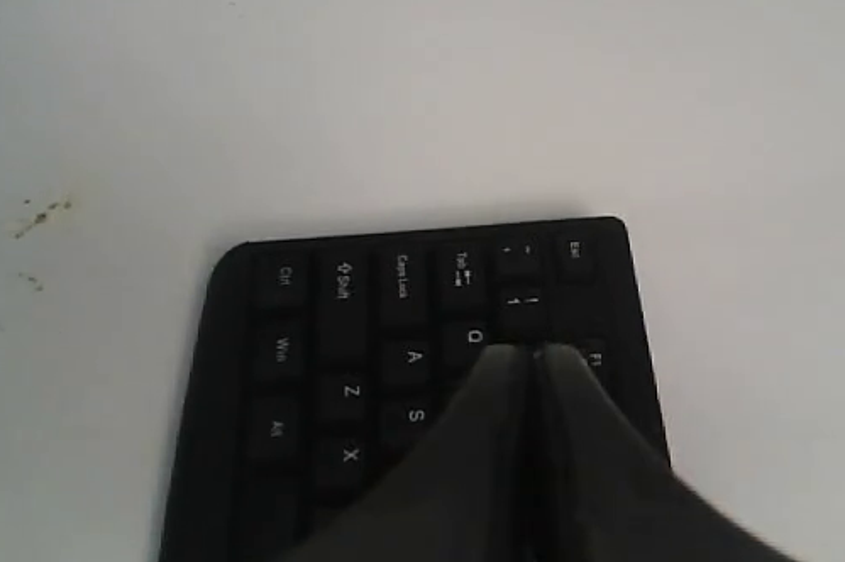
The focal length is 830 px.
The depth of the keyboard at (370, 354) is twenty-six centimetres.
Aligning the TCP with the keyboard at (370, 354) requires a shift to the left.
